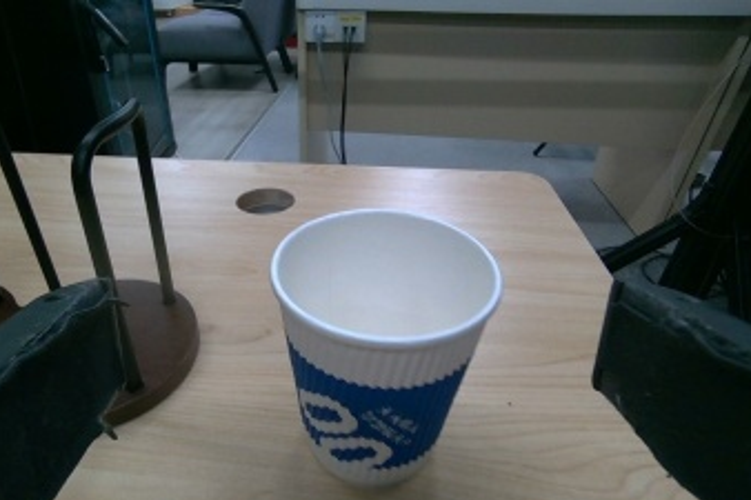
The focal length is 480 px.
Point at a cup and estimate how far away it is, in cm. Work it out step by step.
Position in the image: (387, 278)
Edges: (311, 445), (414, 216)
Size in the image = sqrt((414 - 311)^2 + (445 - 216)^2) = 251 px
True size ≈ 10.1 cm
Distance from the camera = focal length * true size / size in the image = 480 * 10.1 / 251 = 19.3 cm
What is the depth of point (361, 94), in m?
1.47
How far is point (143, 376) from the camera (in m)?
0.23
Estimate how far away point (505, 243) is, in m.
0.35
